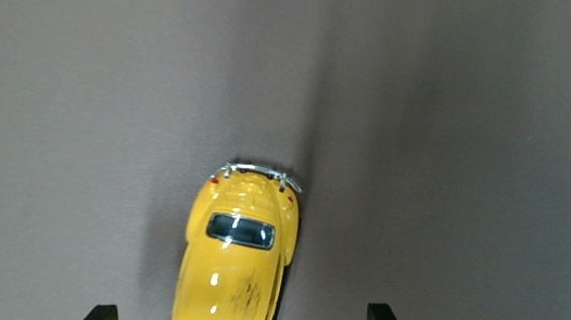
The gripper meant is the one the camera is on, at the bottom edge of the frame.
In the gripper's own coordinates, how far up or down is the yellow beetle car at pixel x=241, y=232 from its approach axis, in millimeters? 30 mm up
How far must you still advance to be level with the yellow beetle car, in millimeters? 7 mm
